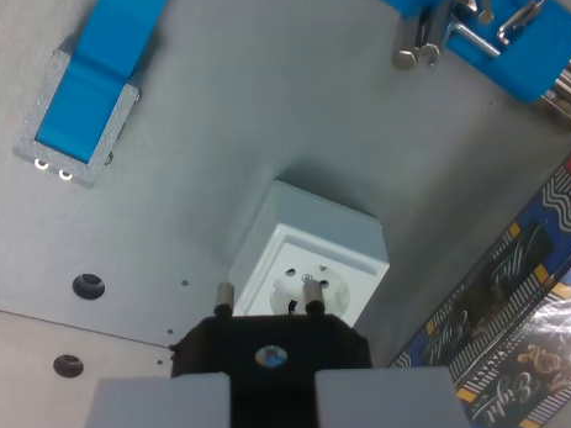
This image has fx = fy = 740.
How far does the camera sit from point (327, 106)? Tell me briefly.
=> Depth: 37.3 cm.
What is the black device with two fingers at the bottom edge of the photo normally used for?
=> It is normally used for gripping and picking up objects.
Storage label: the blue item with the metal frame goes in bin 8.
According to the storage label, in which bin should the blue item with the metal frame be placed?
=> It should be placed in bin 8.
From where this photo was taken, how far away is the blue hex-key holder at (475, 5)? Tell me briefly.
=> 33.8 cm from the camera.
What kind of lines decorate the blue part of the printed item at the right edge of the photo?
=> The blue part is decorated with wavy lines.
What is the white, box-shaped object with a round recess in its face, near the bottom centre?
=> An electrical power socket
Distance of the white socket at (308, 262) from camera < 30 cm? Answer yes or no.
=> no
